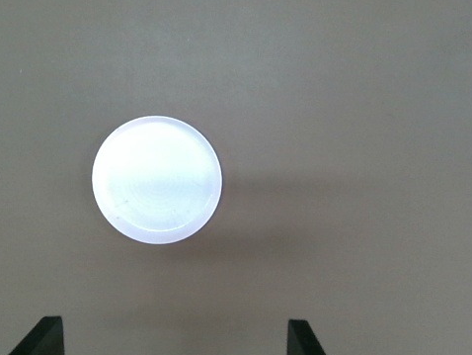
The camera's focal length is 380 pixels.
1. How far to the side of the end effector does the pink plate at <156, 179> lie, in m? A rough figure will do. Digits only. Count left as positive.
0.05
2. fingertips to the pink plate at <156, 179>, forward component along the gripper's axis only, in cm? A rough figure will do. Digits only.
40
